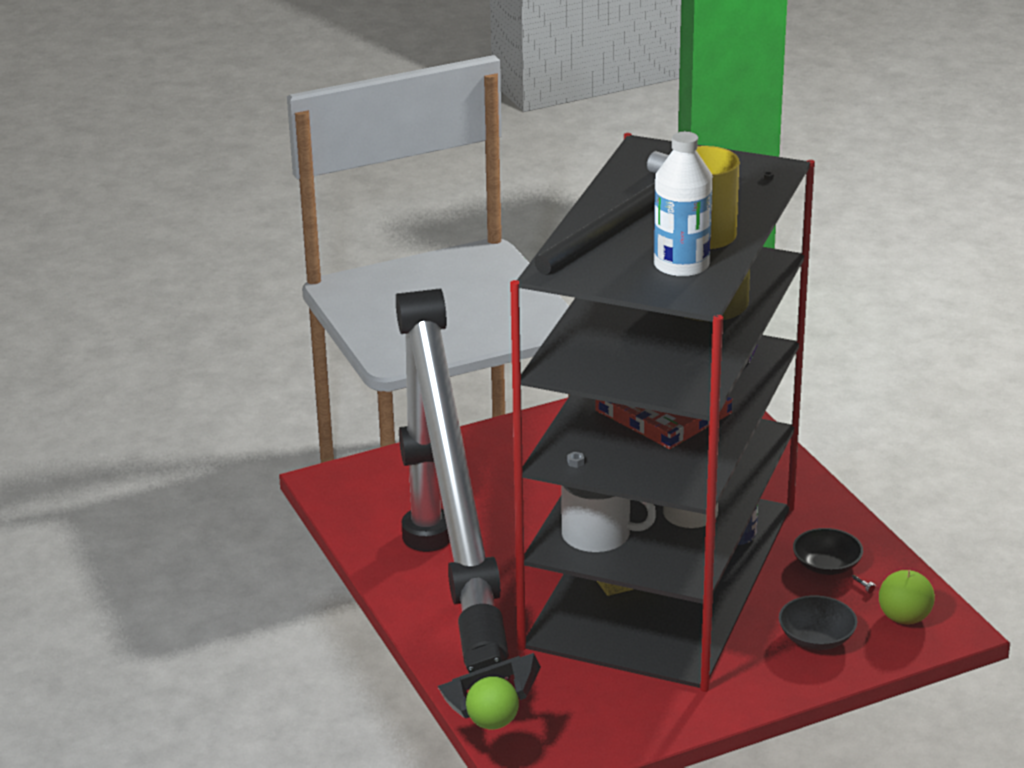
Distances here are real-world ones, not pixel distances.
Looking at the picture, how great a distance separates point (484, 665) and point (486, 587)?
0.445 feet

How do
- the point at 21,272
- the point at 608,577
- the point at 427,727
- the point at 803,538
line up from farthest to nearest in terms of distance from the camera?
1. the point at 21,272
2. the point at 427,727
3. the point at 803,538
4. the point at 608,577

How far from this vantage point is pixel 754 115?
5.036 meters

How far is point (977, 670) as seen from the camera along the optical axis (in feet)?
13.249

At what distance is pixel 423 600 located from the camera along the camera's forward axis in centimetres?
308.3

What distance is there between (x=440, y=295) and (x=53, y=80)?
142.54 inches

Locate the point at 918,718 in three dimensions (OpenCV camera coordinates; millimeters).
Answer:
(710, 584, 3930)

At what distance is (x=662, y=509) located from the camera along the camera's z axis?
3.006 m

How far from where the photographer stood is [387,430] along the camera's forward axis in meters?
4.103

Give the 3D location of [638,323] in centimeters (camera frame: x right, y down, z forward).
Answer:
(16.2, -7.7, 288.0)

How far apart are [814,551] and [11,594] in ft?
5.856

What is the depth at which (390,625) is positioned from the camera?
3.038m

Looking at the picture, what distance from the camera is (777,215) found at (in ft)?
9.284

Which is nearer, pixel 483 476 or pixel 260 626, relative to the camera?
pixel 483 476

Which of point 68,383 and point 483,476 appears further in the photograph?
point 68,383

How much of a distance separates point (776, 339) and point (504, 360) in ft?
3.563

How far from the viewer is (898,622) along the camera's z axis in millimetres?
3005
